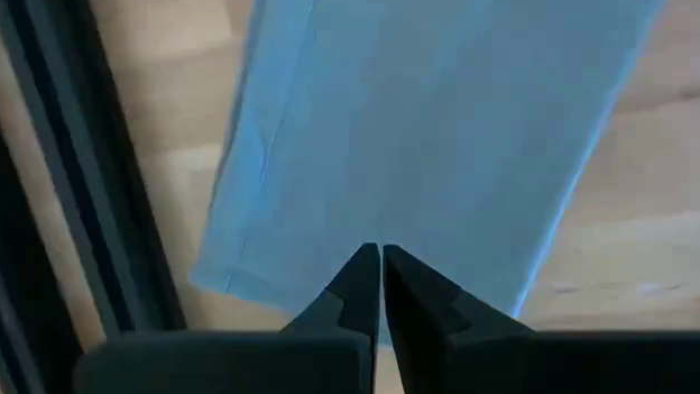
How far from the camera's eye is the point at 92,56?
138mm

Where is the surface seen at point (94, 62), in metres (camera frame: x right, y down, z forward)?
(-0.098, -0.052, 0.139)

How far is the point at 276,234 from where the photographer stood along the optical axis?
0.484 feet

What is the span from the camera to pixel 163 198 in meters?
0.149

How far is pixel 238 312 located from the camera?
0.158m

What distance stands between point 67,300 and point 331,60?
0.549ft

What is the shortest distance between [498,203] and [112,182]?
0.489ft

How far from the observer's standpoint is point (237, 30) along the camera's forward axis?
129mm

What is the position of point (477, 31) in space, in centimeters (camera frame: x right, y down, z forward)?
(4.2, -5.5, 12.0)

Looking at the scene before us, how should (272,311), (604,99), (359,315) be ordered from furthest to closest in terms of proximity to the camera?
1. (272,311)
2. (604,99)
3. (359,315)

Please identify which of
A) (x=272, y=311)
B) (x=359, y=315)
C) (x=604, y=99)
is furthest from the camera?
(x=272, y=311)

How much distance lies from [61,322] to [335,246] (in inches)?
5.53

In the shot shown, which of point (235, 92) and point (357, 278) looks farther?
point (235, 92)

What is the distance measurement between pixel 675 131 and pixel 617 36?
0.121 feet

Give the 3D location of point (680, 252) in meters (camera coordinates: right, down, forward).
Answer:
(0.116, 0.019, 0.125)

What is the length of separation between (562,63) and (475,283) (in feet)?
0.272

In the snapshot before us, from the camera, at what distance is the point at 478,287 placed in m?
0.139

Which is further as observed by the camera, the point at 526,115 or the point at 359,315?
the point at 526,115

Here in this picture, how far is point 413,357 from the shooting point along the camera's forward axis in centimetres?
7.3

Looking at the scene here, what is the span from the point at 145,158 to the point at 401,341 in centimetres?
12.3

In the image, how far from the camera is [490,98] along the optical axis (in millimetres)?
124

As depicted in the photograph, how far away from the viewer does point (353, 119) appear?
132 mm

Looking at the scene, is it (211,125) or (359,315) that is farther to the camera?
(211,125)
